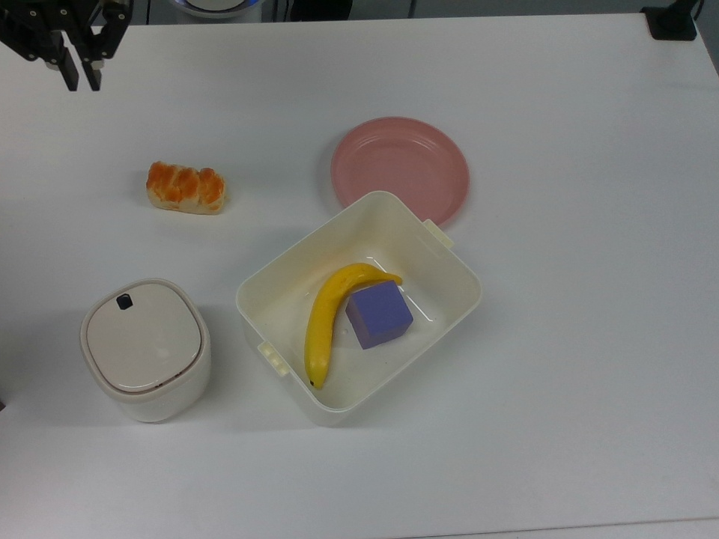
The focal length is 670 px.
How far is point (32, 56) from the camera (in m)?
0.594
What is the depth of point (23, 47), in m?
0.584
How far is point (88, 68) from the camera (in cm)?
61.0
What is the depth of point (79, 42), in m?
0.573
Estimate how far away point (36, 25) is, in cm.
55.3
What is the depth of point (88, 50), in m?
0.588
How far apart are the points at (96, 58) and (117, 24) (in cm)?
5.4
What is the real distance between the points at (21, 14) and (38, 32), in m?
0.019
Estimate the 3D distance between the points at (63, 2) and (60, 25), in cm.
2.7
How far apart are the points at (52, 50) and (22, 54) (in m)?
0.027
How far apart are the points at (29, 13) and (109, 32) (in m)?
0.065
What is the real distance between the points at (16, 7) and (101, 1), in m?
0.069
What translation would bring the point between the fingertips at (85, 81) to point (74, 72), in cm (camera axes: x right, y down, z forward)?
-0.9, -0.7, -0.4
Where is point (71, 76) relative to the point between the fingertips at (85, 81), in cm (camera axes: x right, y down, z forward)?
-0.9, -0.1, -1.4
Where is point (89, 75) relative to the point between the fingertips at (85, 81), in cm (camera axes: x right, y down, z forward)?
1.1, 0.1, -2.4
